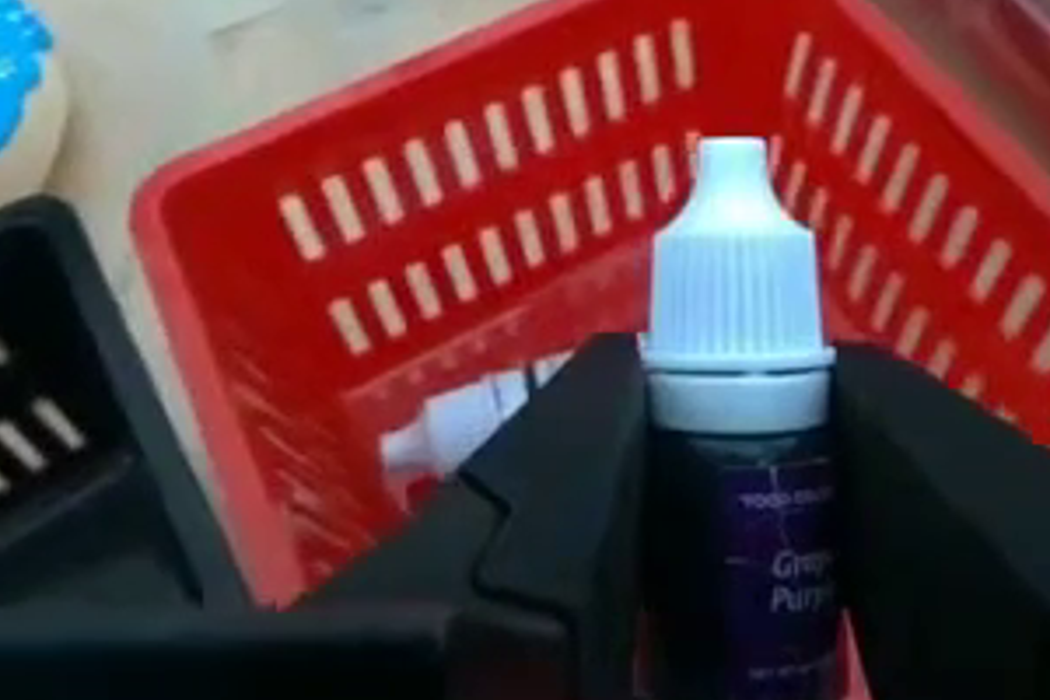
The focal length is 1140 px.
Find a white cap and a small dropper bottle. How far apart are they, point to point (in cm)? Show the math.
White cap: at (733, 250), depth: about 9.7 cm
Small dropper bottle: at (740, 488), depth: about 9.0 cm
Difference in the image plane: about 1.9 cm
Depth difference = 9.7 - 9.0 = 0.7 cm
Distance = sqrt(difference in the image plane^2 + depth difference^2) = sqrt(1.9^2 + 0.7^2) = 2.0 cm
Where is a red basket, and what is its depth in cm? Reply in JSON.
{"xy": [390, 246], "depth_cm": 19.1}
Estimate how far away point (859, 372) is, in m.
0.10
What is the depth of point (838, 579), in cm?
9.4
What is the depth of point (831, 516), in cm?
9.4
